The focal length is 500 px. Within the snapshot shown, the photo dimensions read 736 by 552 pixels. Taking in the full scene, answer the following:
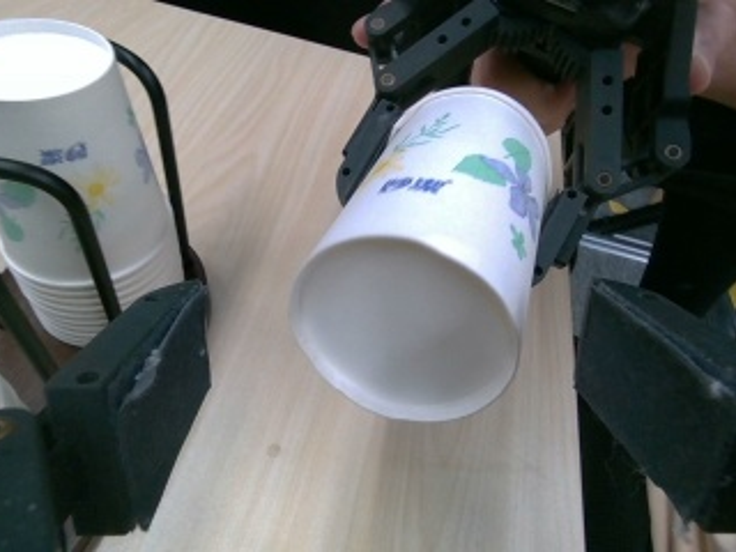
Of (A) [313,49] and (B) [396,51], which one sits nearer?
(B) [396,51]

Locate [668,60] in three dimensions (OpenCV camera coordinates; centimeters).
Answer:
(9.4, -6.8, 16.0)

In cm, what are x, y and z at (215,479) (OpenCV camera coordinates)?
(-6.9, 9.2, 22.2)

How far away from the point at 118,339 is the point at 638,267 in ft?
4.796

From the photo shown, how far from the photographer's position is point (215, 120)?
0.388 m

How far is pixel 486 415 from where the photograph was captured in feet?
0.879

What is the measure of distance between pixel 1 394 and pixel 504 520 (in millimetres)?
217

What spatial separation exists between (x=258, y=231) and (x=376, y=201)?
0.726 ft

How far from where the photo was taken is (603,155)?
0.162m

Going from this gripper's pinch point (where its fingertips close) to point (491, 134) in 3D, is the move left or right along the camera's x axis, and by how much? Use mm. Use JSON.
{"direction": "right", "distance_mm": 29}

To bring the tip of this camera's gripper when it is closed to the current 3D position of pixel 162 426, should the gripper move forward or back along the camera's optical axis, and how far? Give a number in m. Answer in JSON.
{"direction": "back", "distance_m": 0.037}

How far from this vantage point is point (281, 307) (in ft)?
0.944

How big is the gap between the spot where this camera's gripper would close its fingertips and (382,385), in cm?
2.0

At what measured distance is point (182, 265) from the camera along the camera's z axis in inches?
10.35

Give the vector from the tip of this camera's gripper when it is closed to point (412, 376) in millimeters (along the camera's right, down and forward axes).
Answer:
(6, 16, 3)

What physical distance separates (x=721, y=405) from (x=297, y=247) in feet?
0.889

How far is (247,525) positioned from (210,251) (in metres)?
0.160

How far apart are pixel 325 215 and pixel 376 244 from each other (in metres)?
0.245

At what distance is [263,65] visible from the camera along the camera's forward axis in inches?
17.76

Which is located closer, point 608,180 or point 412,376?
point 412,376

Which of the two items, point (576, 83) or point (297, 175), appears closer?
point (576, 83)

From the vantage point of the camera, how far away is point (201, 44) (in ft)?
1.502

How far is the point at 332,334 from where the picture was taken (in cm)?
11.8

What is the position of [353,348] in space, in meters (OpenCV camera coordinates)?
(-0.004, 0.017, 0.118)

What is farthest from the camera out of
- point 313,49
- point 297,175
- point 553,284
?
point 313,49

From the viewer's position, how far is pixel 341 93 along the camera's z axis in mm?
444

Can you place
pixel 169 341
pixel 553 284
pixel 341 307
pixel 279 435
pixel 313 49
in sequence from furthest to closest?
1. pixel 313 49
2. pixel 553 284
3. pixel 279 435
4. pixel 341 307
5. pixel 169 341
